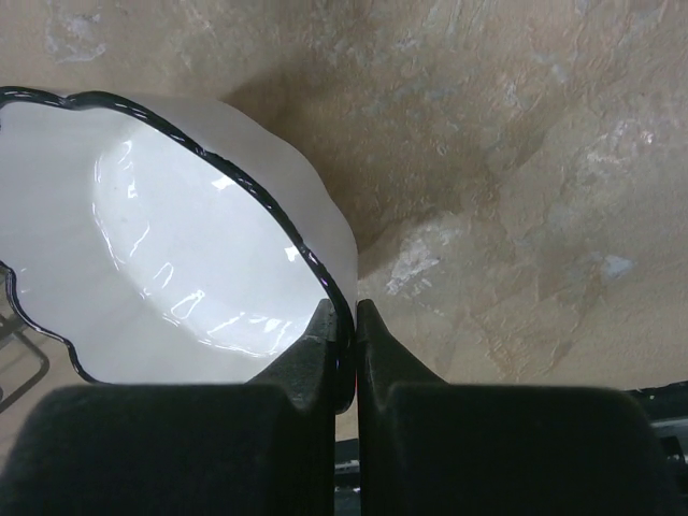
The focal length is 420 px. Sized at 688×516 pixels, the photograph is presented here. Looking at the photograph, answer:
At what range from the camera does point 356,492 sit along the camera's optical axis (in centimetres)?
28.0

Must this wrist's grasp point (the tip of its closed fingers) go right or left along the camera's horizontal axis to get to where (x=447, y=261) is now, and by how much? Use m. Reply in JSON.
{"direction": "right", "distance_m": 0.041}

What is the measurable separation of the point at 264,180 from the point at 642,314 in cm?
14.7

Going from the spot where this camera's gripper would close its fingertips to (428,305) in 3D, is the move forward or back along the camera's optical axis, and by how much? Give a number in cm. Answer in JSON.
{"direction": "forward", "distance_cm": 3.7}

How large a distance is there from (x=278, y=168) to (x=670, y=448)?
20.6 centimetres

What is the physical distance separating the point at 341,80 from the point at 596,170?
9.1 centimetres

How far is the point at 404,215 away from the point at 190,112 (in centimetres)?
8.7

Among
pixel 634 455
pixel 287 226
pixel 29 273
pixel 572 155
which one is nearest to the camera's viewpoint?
pixel 634 455

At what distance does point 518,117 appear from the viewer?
0.448ft

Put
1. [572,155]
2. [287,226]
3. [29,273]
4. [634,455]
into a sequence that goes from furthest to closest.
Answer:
[29,273] > [572,155] > [287,226] > [634,455]

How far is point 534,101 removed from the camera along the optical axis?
13.3 cm

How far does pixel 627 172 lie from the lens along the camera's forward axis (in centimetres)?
13.5

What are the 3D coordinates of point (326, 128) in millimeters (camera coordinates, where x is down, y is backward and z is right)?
(-51, -159, -9)

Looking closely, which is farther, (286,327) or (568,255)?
(286,327)

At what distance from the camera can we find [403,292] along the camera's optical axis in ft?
0.615

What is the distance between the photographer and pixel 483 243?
16.4 cm

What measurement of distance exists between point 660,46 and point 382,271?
0.119 meters

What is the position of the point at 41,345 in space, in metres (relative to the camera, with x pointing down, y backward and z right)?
(0.062, -0.317, -0.236)

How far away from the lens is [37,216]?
0.149 meters

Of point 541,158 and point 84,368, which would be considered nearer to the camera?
point 541,158

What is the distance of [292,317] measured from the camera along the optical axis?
0.180 meters

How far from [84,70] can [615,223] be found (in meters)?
0.220

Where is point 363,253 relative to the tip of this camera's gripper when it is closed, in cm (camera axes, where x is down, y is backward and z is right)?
(-2.0, -3.3, 0.7)

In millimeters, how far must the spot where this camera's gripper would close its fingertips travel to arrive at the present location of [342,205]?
47

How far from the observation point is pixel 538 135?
13.7cm

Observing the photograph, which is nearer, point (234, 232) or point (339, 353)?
point (339, 353)

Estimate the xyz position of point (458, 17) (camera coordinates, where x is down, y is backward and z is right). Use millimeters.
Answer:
(-75, -127, 33)
